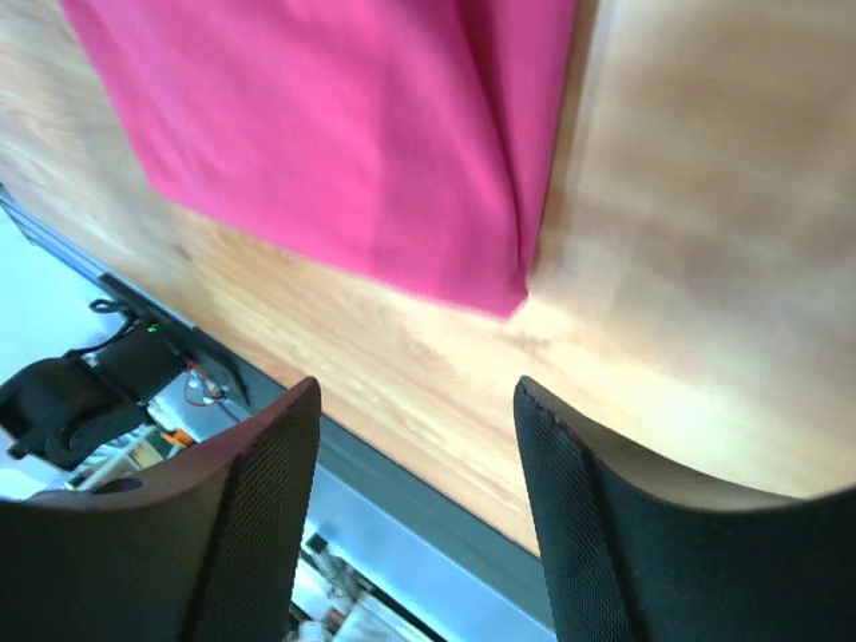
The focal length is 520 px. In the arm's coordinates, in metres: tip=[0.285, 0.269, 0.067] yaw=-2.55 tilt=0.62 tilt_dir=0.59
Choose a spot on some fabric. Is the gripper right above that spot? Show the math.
Fabric: pixel (372, 137)
Spot straight below the gripper: (481, 315)
Error right in the image ≈ -0.038 m
Error up in the image ≈ 0.052 m
Image right, in the arm's axes = (cos(yaw), sin(yaw)) = (cos(-2.55), sin(-2.55)) = (-0.830, -0.558)
Image up, in the arm's axes = (-sin(yaw), cos(yaw)) = (0.558, -0.830)
Move = error right · image right + error up · image up = -0.038 · (-0.830, -0.558) + 0.052 · (0.558, -0.830) = (0.061, -0.022) m
New position = tip + move = (0.285, 0.269) + (0.061, -0.022) = (0.346, 0.247) m
Length of the move = √(0.061² + (-0.022)²) = 0.065 m
Lined up (within 0.02 m)? 0.065 ≥ 0.02, so no
